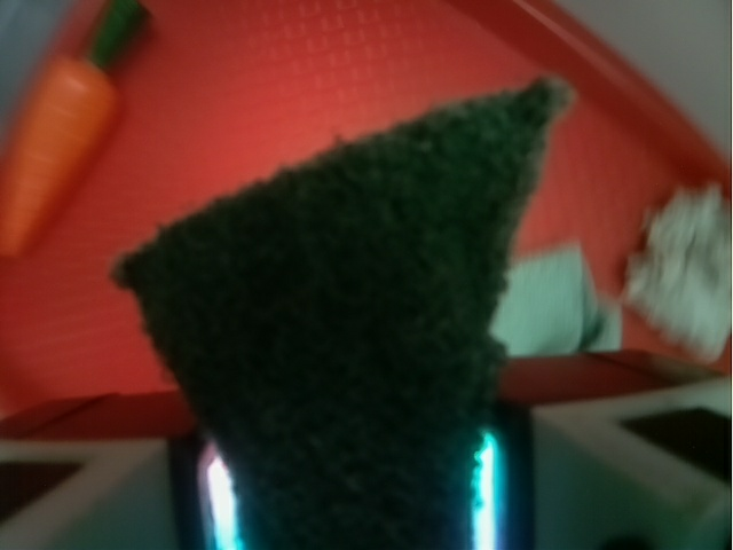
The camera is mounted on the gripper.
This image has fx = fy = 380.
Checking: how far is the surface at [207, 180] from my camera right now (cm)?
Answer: 16.9 centimetres or so.
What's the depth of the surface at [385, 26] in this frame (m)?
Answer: I'd estimate 0.161 metres.
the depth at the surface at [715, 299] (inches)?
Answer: Depth: 6.8 inches.
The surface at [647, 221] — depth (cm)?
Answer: It's 17.3 centimetres away.
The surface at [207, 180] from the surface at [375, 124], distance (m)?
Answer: My estimate is 0.079 metres.
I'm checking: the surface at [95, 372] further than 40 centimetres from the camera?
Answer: No.
